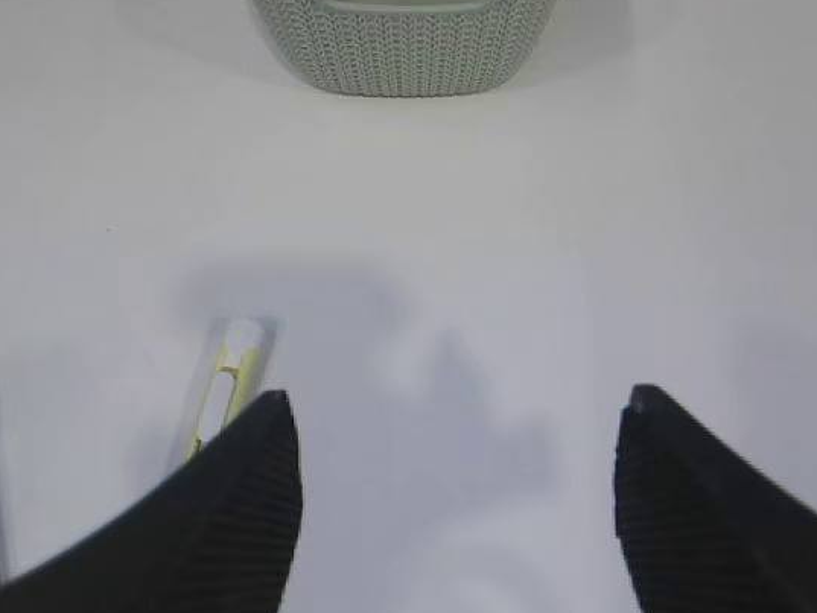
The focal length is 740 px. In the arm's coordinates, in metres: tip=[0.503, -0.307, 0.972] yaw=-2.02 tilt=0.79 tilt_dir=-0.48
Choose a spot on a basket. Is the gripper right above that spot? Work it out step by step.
Basket: pixel (349, 44)
Spot straight below the gripper: (432, 488)
Error right in the picture ≈ -0.038 m
Error up in the picture ≈ 0.188 m
Picture right, in the arm's axes = (cos(yaw), sin(yaw)) = (cos(-2.02), sin(-2.02)) = (-0.434, -0.901)
Picture up, in the arm's axes = (-sin(yaw), cos(yaw)) = (0.901, -0.434)
Move = error right * picture right + error up * picture up = -0.038 * (-0.434, -0.901) + 0.188 * (0.901, -0.434) = (0.186, -0.047) m
Goal = tip + move = (0.503, -0.307) + (0.186, -0.047) = (0.689, -0.354) m
Distance to move = sqrt(0.186^2 + (-0.047)^2) = 0.192 m
Lined up (within 0.02 m)? 0.192 >= 0.02, so no
